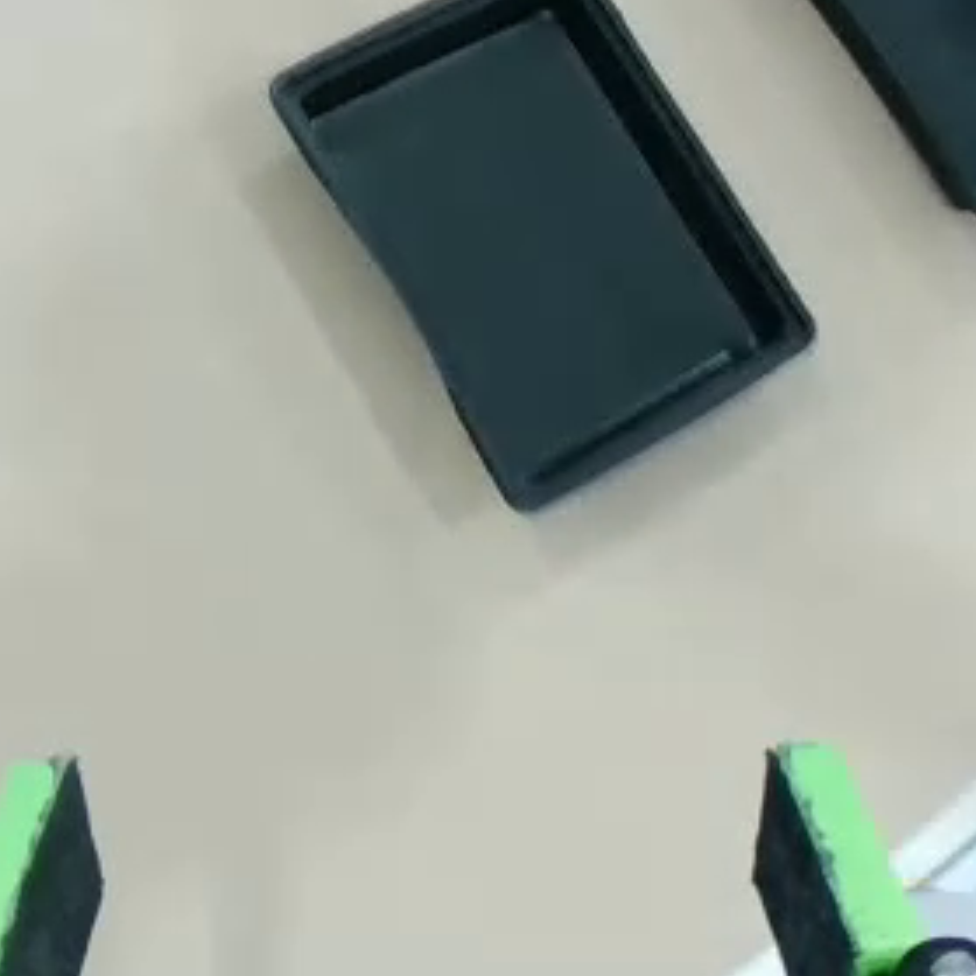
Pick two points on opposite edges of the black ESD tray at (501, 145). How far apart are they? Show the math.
Actual span ≈ 18.7 cm
Edges: (422, 8), (670, 431)
Span in pixels = sqrt((670 - 422)^2 + (431 - 8)^2) = 490 px
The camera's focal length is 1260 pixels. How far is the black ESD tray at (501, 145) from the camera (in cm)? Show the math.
Distance from the camera = focal length * actual span / span in pixels = 1260 * 18.7 / 490 = 48.1 cm
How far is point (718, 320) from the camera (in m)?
0.492
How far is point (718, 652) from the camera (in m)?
0.471
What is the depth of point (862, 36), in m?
0.503
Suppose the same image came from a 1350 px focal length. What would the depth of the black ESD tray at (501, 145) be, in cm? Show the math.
Distance from the camera = focal length * actual span / span in pixels = 1350 * 18.7 / 490 = 51.5 cm
